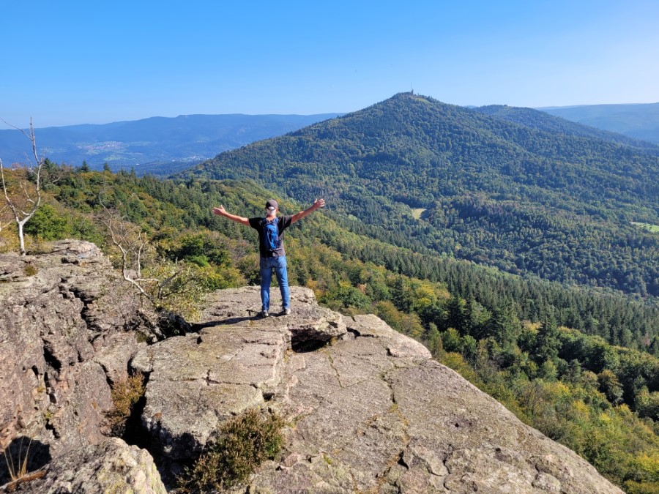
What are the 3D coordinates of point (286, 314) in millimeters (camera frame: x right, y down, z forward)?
(-1427, 2244, 12219)

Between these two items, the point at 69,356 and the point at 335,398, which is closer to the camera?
the point at 69,356

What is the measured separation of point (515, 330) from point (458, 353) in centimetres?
1902

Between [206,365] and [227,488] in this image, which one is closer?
[227,488]

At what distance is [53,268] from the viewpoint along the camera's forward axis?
9.20 metres

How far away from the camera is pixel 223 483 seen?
6.89m

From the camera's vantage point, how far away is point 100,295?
9188 mm

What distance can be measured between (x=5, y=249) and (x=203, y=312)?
637 cm

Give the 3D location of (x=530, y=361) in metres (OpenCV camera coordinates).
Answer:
(34.18, 19.55, 62.38)

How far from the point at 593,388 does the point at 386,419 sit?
68833 millimetres

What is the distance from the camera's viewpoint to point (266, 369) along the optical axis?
939 centimetres

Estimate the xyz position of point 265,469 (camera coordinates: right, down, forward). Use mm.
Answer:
(-1276, 4435, 7309)

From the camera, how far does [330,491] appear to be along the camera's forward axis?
703 centimetres

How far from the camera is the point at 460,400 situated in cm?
1009

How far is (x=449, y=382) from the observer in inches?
433

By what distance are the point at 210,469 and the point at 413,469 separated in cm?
414

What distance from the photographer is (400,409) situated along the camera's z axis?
31.6 feet

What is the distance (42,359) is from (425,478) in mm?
8185

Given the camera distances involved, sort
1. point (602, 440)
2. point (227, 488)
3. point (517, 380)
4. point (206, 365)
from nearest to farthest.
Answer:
point (227, 488) < point (206, 365) < point (602, 440) < point (517, 380)

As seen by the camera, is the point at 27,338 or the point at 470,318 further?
the point at 470,318

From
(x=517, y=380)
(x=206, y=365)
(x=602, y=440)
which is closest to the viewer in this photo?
(x=206, y=365)

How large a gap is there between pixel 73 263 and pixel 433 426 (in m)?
10.7

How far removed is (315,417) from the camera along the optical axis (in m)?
8.95
